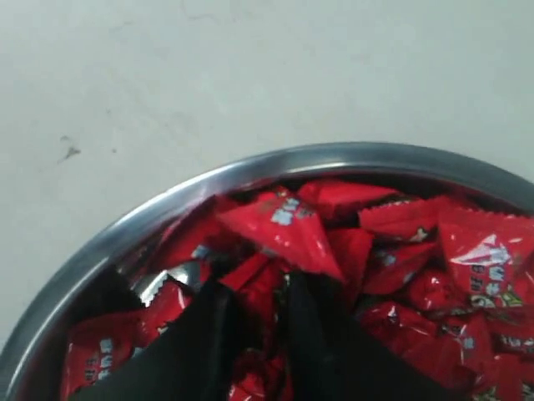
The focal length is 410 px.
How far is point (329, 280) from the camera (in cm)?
10.3
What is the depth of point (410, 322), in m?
0.14
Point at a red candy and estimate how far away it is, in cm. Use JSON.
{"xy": [277, 221], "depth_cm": 10.8}
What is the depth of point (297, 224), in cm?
10.6
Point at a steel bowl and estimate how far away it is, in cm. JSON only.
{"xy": [420, 170], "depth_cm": 11.8}
